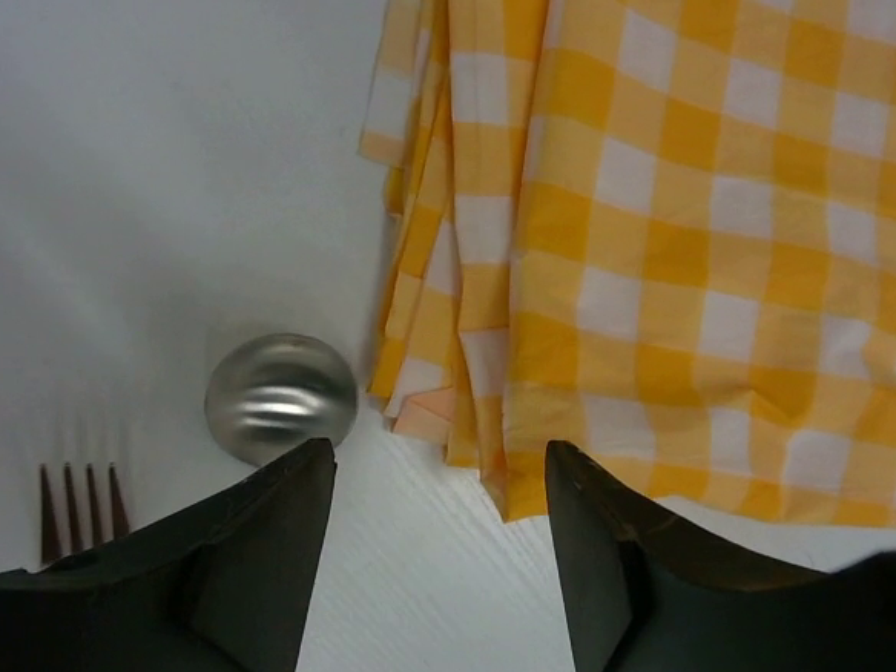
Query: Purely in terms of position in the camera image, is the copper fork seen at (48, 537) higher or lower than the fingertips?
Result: lower
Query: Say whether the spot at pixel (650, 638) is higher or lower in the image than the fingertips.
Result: lower
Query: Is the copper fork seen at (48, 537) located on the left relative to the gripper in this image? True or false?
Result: true
